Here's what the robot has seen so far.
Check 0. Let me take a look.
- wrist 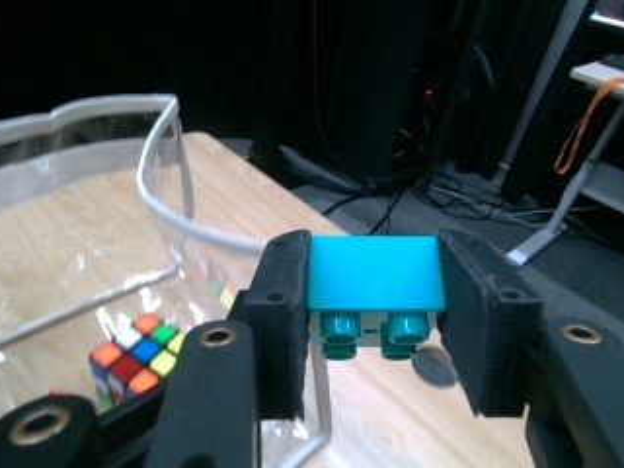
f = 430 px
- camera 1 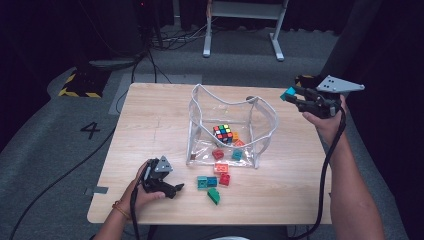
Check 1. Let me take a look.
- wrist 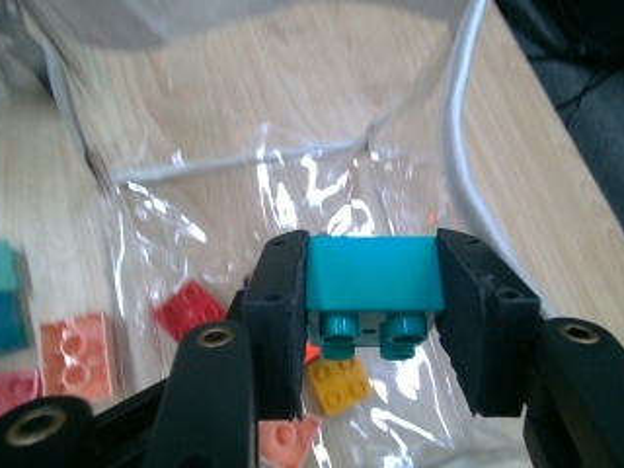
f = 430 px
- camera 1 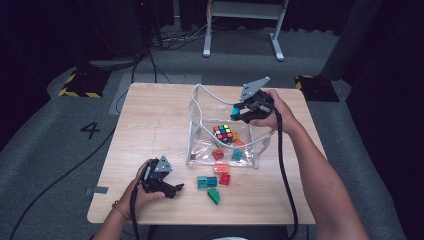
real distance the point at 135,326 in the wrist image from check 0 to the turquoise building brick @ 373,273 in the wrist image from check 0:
11.6 inches
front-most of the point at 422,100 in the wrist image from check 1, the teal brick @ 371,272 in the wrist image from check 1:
the teal brick @ 371,272 in the wrist image from check 1
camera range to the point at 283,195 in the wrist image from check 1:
12.2 inches
